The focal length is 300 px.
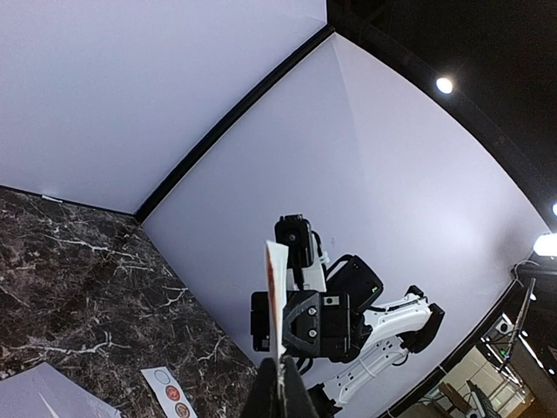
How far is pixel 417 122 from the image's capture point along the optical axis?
0.813m

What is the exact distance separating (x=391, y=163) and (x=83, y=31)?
0.828 meters

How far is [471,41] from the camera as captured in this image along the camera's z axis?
5.636 feet

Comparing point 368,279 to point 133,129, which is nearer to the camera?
point 368,279

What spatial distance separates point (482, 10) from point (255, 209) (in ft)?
7.231

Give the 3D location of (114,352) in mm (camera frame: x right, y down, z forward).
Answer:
(-262, 238, 414)

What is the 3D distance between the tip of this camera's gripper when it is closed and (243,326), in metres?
0.816

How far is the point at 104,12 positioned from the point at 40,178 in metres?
0.389

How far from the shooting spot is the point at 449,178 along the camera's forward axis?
767mm

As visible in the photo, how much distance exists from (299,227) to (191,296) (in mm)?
606

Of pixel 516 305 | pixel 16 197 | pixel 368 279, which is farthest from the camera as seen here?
pixel 516 305

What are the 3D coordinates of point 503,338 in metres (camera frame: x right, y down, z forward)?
(0.674, 0.372, 0.628)

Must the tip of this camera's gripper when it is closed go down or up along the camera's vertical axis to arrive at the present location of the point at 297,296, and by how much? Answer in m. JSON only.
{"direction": "down", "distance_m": 0.025}

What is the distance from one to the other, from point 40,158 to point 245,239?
1.981 feet

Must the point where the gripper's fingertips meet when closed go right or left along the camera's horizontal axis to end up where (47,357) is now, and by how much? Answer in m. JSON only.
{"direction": "left", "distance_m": 0.309}

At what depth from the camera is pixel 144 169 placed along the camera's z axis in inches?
32.73

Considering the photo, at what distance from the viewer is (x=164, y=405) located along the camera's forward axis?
15.67 inches

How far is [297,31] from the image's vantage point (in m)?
0.865

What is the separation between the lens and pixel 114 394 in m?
0.341

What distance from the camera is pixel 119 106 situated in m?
0.599

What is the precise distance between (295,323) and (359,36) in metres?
2.934

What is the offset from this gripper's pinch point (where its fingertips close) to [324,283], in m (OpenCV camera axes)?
(0.055, 0.026, 0.223)

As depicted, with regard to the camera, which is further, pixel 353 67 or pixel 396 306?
pixel 353 67

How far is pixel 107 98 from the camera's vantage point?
1.826 ft

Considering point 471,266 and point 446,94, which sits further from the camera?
point 446,94

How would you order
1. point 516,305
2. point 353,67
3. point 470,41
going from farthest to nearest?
point 470,41 → point 353,67 → point 516,305

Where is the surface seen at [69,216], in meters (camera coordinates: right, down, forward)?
(-0.473, 0.015, 0.590)
